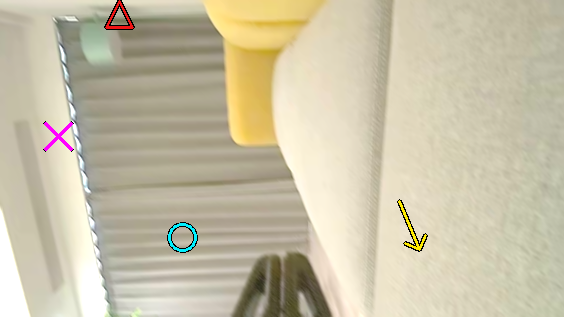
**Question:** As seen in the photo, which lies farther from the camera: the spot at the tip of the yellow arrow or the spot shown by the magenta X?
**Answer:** It would be the spot shown by the magenta X.

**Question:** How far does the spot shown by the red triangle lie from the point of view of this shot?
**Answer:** Depth: 3.45 metres.

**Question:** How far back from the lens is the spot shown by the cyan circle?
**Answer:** I'd estimate 3.89 metres.

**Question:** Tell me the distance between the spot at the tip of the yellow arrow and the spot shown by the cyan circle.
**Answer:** approx 3.82 metres

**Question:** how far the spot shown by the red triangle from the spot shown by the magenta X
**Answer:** ~1.15 metres

